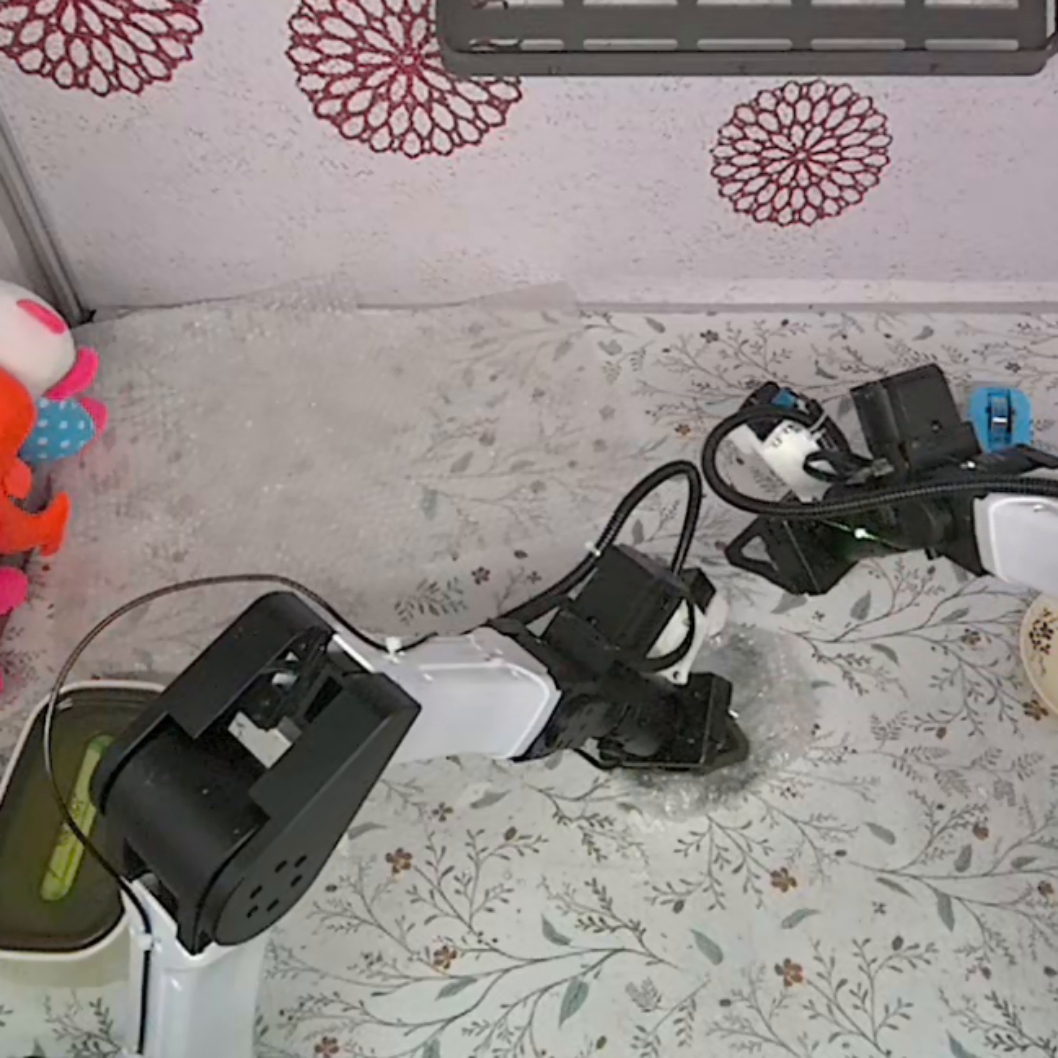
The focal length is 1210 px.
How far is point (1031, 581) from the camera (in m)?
0.684
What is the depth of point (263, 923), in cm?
52.6
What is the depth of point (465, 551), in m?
1.056
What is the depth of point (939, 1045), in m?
0.810
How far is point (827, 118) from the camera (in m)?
1.126
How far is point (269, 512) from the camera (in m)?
1.078
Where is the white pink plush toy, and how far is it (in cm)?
(4, 321), 96.1 cm
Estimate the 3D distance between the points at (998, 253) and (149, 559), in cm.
87.5
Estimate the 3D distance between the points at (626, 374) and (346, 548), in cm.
32.8
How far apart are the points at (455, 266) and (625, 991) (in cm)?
71.3
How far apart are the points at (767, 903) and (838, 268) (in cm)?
65.3
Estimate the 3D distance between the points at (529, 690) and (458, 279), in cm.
66.6
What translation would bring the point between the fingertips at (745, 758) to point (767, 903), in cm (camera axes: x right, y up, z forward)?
0.8, -8.9, -5.6
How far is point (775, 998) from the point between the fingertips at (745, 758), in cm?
16.8
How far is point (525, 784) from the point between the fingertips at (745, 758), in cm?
16.9
